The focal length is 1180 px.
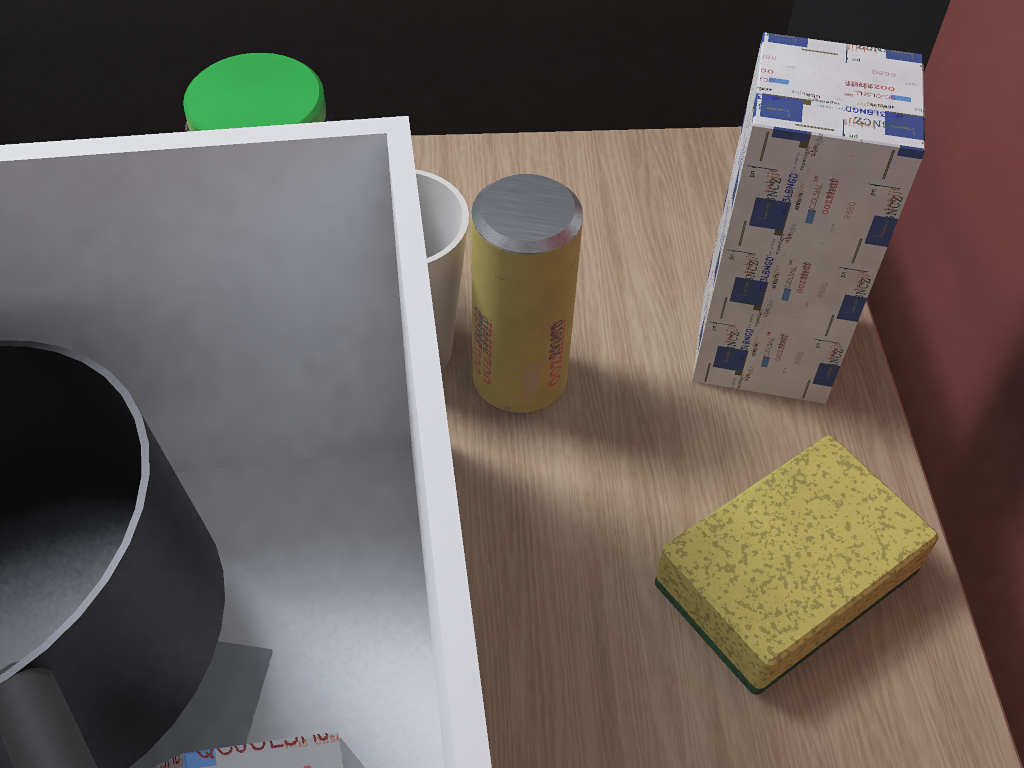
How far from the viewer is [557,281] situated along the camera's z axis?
1.850 ft

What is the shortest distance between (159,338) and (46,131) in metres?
0.456

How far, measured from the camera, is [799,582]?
0.547m

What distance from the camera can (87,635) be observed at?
15.97 inches

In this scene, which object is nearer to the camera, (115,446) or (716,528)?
(115,446)

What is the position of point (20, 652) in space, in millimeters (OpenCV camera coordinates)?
(-208, 114, 498)

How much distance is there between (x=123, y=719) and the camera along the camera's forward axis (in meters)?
0.444

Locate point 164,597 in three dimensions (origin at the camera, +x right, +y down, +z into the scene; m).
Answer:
(-0.131, 0.081, 0.443)

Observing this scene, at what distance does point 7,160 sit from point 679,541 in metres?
0.334

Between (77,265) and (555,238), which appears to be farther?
(555,238)

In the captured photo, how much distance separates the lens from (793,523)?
0.566 m

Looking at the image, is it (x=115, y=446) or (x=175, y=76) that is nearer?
(x=115, y=446)

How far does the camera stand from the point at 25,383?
0.503 m

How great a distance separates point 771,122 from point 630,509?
21.0 centimetres

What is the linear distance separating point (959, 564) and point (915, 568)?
20.6cm

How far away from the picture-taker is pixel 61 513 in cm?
54.1

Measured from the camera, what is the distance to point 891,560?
55.5 cm
